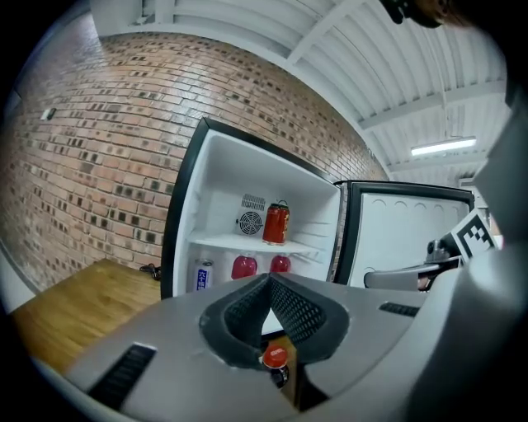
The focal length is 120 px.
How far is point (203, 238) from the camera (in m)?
0.238
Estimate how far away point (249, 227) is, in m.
0.435
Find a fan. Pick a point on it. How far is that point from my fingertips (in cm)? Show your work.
Where the fingertips would meet: at (273, 267), depth: about 11.0 cm
Fan: at (251, 220), depth: about 43.9 cm
Forward = object depth - fingertip depth = 43.9 - 11.0 = 32.9 cm
Right of the fingertips: about -5.8 cm
Down from the fingertips: about -1.7 cm
Total distance = sqrt(forward^2 + right^2 + down^2) = sqrt(32.9^2 + (-5.8)^2 + (-1.7)^2) = 33.5 cm
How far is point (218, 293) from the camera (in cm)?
7.2
